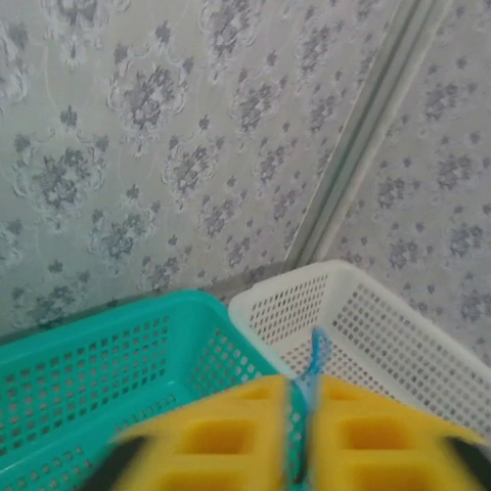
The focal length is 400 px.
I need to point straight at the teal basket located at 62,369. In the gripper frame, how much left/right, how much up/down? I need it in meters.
left: 0.195, down: 0.166
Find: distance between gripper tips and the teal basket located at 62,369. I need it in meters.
0.316
